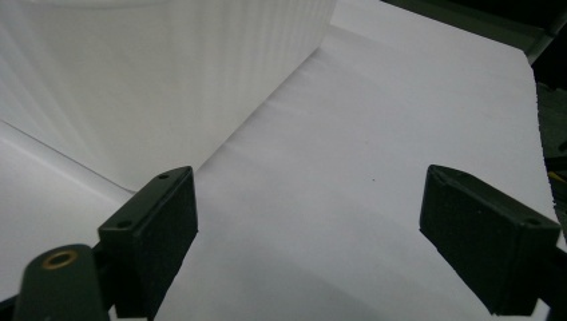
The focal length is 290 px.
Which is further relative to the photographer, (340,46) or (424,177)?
(340,46)

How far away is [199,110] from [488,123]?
0.734 ft

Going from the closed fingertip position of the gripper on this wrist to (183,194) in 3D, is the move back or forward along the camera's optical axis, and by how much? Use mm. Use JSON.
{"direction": "back", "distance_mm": 27}

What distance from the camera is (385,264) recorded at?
0.445 ft

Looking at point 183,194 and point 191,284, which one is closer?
point 183,194

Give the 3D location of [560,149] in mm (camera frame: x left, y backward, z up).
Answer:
(-1213, -1262, 48)

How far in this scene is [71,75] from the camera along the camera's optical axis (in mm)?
84

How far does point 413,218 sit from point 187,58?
13.5 cm

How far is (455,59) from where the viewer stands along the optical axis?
298mm

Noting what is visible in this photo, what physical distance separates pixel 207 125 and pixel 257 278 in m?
0.070

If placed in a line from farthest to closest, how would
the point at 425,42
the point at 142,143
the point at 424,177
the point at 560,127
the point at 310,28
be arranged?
the point at 560,127 > the point at 425,42 > the point at 310,28 > the point at 424,177 > the point at 142,143

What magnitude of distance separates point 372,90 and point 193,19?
17.3 centimetres

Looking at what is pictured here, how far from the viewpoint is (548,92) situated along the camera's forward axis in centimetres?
164.0

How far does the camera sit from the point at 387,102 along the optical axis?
22.5 centimetres

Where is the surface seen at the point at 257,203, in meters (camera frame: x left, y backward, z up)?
(0.013, -0.147, -0.022)

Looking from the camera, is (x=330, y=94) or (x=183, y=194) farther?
(x=330, y=94)

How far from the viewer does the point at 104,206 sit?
137mm

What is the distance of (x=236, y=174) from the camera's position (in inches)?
6.17

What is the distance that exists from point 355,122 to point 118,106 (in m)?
0.150

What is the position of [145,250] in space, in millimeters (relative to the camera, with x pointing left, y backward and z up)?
(30, -62, -20)

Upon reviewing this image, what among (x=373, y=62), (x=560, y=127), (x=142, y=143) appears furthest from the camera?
(x=560, y=127)

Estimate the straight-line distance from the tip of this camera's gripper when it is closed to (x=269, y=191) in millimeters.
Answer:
44

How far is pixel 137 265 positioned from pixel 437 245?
3.31 inches

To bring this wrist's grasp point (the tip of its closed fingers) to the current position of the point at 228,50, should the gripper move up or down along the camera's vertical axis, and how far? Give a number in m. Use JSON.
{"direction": "up", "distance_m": 0.052}

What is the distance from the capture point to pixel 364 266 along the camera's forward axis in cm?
13.3

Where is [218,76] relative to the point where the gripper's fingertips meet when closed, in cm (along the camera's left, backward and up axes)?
(3.6, -1.2, 4.2)

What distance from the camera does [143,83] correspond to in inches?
3.64
